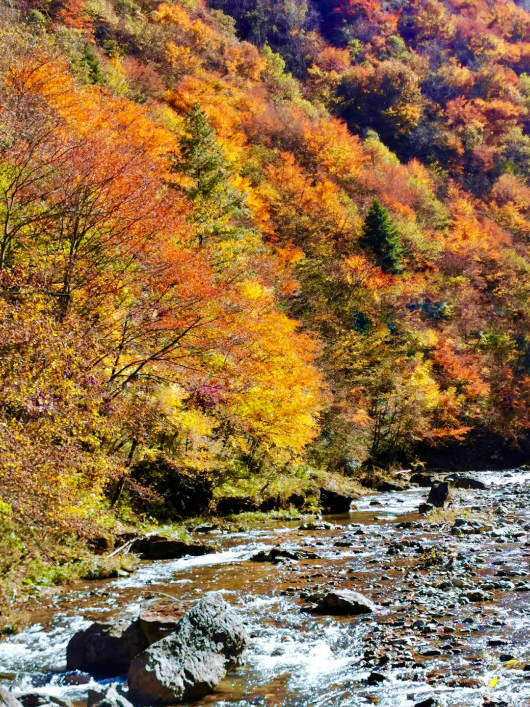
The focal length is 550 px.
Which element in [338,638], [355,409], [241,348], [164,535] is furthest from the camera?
[355,409]

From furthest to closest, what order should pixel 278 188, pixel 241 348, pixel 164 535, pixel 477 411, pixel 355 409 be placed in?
pixel 278 188 → pixel 477 411 → pixel 355 409 → pixel 241 348 → pixel 164 535

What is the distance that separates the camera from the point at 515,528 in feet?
51.7

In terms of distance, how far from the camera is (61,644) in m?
7.68

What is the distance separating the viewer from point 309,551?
13.5m

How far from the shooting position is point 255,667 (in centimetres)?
685

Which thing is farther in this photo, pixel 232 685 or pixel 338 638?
pixel 338 638

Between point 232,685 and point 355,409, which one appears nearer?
point 232,685

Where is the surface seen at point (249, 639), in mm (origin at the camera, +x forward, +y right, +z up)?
(7449, -208, -3850)

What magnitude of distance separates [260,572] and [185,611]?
4136mm

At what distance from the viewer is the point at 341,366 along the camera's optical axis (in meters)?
33.9

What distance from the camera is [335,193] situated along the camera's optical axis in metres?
56.4

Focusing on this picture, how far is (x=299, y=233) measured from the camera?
4809 cm

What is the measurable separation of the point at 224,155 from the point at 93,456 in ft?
124

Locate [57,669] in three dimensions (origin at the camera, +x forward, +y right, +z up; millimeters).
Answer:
(6918, -2589, -3949)

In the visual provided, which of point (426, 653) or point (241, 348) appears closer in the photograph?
point (426, 653)

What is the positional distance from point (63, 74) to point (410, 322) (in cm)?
3082

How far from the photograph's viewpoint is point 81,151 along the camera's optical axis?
13430mm

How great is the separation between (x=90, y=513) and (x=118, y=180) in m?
8.03

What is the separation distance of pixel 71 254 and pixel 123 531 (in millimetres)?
6725

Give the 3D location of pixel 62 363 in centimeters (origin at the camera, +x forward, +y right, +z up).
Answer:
(857, -314, -16)

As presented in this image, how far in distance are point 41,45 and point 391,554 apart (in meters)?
33.0

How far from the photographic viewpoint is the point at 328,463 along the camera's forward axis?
2955 centimetres
